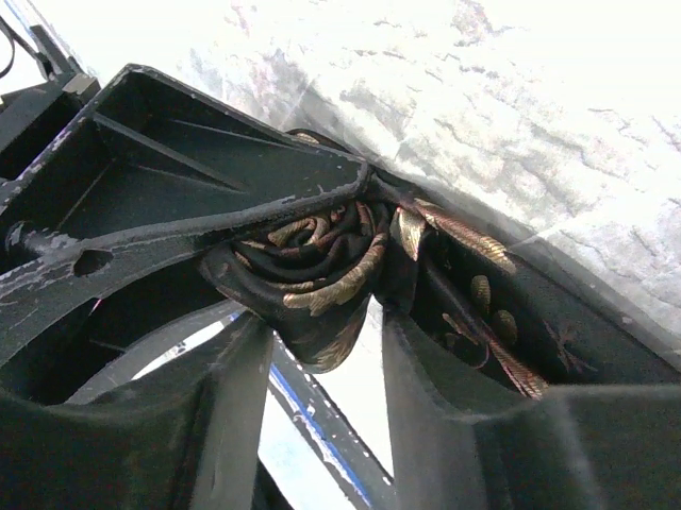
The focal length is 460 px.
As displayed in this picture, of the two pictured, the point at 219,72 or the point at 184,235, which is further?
the point at 219,72

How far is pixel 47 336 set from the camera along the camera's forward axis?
0.14m

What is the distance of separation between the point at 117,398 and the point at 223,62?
0.17 m

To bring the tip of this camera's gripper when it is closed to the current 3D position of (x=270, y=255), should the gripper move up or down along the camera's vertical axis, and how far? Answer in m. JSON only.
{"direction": "up", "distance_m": 0.018}

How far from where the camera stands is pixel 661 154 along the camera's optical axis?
0.08 meters

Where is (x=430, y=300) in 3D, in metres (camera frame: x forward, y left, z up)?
(0.144, -0.028, -0.014)

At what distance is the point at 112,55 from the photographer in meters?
0.33

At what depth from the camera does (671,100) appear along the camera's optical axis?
0.251ft

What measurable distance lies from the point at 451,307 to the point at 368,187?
4.4cm

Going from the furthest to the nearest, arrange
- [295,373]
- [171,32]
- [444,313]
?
[295,373]
[171,32]
[444,313]

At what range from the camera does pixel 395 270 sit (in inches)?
5.75

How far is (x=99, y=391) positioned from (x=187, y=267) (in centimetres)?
4.8

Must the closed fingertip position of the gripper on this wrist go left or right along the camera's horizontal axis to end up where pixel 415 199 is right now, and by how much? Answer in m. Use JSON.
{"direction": "right", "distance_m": 0.026}

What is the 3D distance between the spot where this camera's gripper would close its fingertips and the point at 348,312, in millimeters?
17

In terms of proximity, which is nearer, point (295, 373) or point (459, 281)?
point (459, 281)

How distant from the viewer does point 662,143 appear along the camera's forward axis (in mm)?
81

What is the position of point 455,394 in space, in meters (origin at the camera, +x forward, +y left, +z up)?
(0.074, -0.018, -0.022)

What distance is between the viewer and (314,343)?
0.13 m

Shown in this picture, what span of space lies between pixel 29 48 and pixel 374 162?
1.690ft

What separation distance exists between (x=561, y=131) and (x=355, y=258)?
0.06m

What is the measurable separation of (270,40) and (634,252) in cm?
13.2

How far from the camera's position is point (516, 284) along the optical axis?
0.12 metres

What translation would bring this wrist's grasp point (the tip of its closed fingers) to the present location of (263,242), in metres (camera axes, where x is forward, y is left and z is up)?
(-0.023, 0.017, 0.021)

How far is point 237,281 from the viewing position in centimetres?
12.2

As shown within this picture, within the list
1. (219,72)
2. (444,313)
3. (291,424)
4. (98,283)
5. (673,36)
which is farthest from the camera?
(291,424)

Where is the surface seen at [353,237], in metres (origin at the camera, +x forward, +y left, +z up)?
(0.135, -0.004, 0.005)

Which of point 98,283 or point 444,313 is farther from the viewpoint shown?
point 444,313
